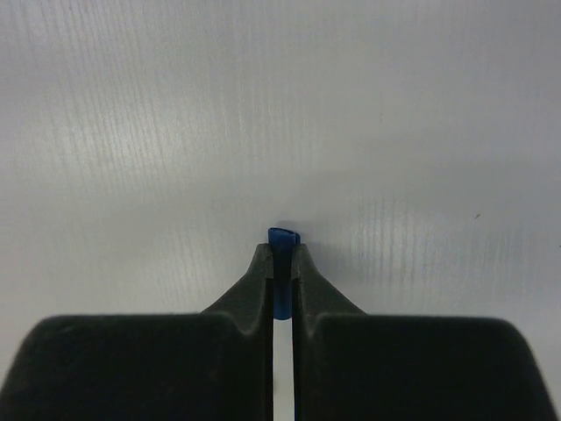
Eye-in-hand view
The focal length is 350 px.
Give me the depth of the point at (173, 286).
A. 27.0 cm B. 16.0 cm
B
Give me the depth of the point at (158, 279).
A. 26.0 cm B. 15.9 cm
B
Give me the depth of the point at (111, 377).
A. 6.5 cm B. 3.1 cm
B
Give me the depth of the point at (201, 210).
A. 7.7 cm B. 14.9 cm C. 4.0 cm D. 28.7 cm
B
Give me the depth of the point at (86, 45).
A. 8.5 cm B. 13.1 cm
B
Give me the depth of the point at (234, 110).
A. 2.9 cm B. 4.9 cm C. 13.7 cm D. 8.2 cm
C
